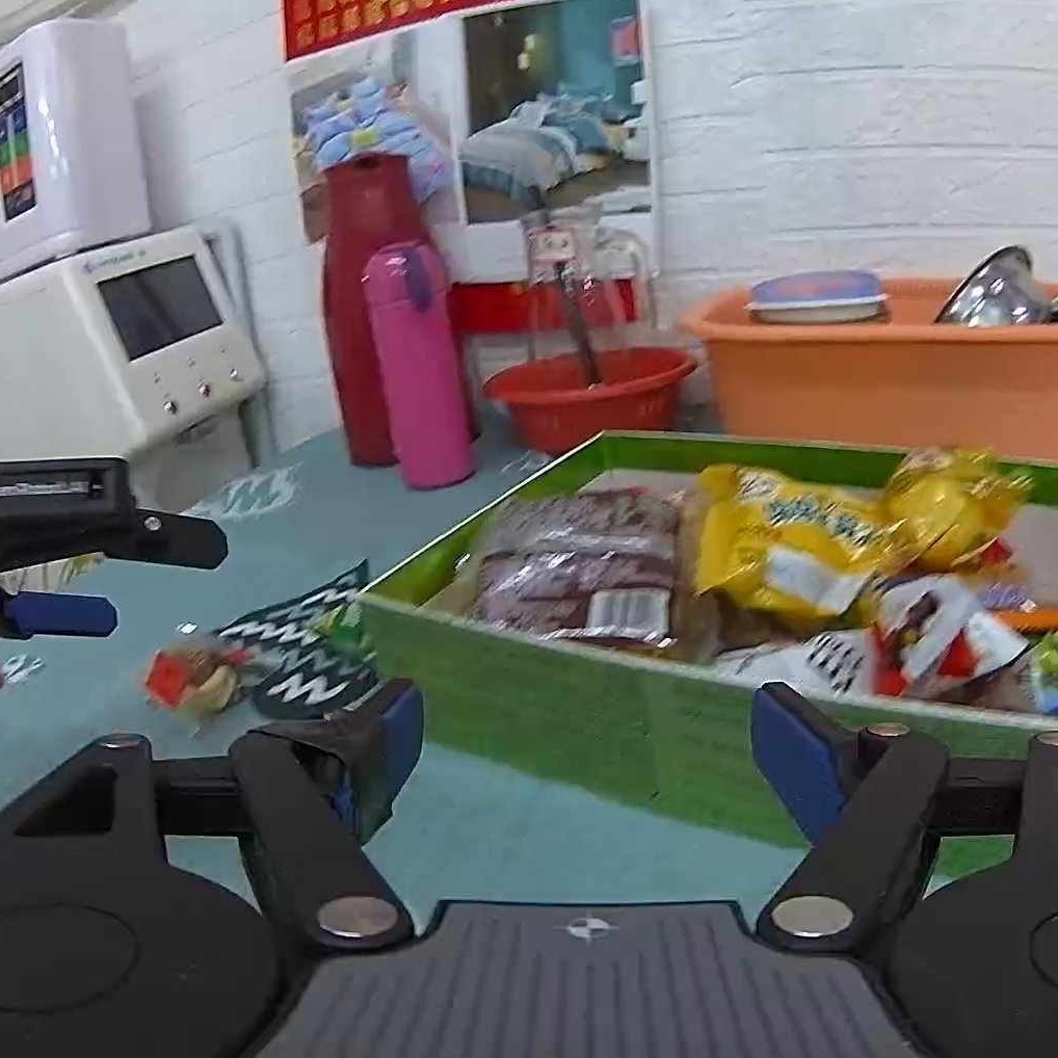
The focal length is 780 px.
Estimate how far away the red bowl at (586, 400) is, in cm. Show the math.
Real size ≈ 15.4 cm
Edges: (509, 415), (692, 374)
Size in the image = √((692 - 509)² + (415 - 374)²) = 188 px
Distance from the camera = focal length · real size / size in the image = 780 · 15.4 / 188 = 63.9 cm
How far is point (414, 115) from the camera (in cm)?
69.3
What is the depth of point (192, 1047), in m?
0.038
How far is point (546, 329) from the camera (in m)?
0.693
